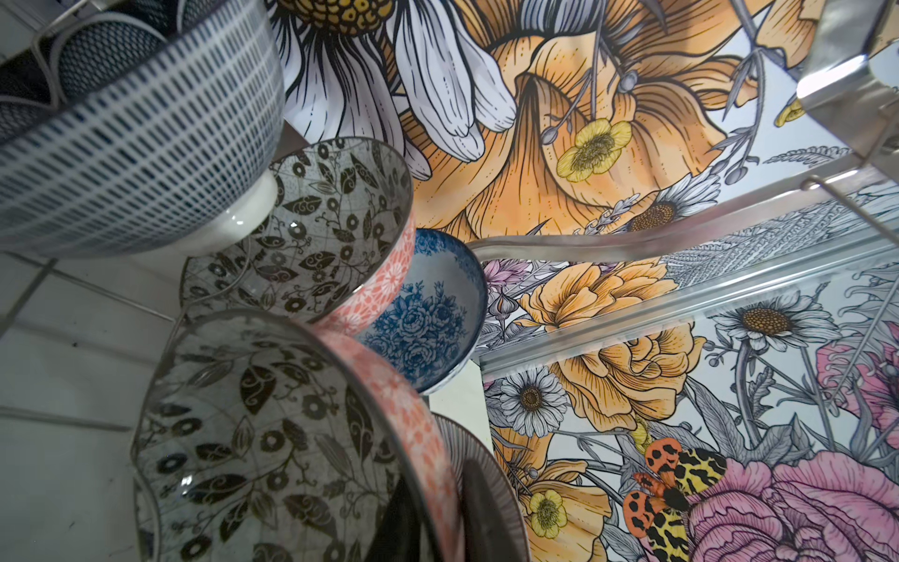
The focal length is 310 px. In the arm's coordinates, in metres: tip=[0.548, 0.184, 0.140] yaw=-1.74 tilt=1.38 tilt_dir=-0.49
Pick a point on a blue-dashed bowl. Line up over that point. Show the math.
Blue-dashed bowl: pixel (127, 145)
Spot straight below the gripper: (283, 506)
Offset right in the image ≈ -0.098 m
Offset up in the image ≈ 0.045 m
Image right, in the arm's axes = (cos(yaw), sin(yaw)) = (cos(-1.74), sin(-1.74)) = (-0.168, -0.986)
Image up, in the arm's axes = (-sin(yaw), cos(yaw)) = (0.986, -0.168)
Move = offset right × image right + offset up × image up = -0.098 × (-0.168, -0.986) + 0.045 × (0.986, -0.168) = (0.061, 0.089) m
New position = tip + move = (0.548, 0.184) + (0.061, 0.089) = (0.609, 0.273) m
Distance to move = √(0.061² + 0.089²) = 0.108 m
Lined up before moving (within 0.02 m)? 0.108 ≥ 0.02, so no
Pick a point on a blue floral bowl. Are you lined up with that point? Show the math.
Blue floral bowl: pixel (423, 321)
Spot straight below the gripper: (283, 506)
Offset right in the image ≈ 0.069 m
Offset up in the image ≈ 0.124 m
Image right, in the arm's axes = (cos(yaw), sin(yaw)) = (cos(-1.74), sin(-1.74)) = (-0.168, -0.986)
Image up, in the arm's axes = (-sin(yaw), cos(yaw)) = (0.986, -0.168)
Move = offset right × image right + offset up × image up = 0.069 × (-0.168, -0.986) + 0.124 × (0.986, -0.168) = (0.111, -0.089) m
New position = tip + move = (0.548, 0.184) + (0.111, -0.089) = (0.659, 0.095) m
Distance to move = √(0.111² + (-0.089)²) = 0.142 m
Lined up (within 0.02 m)? 0.142 ≥ 0.02, so no
